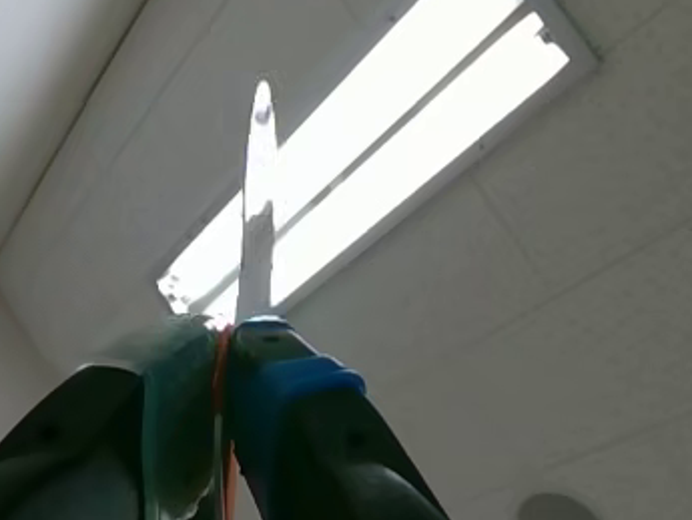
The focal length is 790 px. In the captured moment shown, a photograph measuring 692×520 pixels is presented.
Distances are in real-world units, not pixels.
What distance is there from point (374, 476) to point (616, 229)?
153.5cm

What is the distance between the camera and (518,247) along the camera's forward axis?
165.0cm

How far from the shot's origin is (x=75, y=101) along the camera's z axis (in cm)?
191.8

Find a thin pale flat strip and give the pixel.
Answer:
[257,197]

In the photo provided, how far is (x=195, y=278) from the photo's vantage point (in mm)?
2022

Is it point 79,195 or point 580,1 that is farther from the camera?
point 79,195

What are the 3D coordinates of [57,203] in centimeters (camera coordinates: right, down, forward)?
(-81.3, -15.8, 218.0)

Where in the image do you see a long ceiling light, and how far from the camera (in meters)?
(402,103), 1.655 meters

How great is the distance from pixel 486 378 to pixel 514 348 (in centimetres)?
11.3

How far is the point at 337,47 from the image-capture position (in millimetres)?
1629

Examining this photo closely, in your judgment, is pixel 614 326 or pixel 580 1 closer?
pixel 580 1

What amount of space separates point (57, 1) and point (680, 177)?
4.006 ft

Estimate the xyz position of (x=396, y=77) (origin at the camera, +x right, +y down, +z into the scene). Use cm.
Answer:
(10.0, -36.9, 164.1)

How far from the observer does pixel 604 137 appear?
1.478 m

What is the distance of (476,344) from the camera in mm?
1786

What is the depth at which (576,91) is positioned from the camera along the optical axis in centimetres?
147.3

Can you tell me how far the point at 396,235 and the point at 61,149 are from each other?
956 mm

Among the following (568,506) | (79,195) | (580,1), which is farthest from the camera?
(79,195)

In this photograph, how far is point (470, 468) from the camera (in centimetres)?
191.5
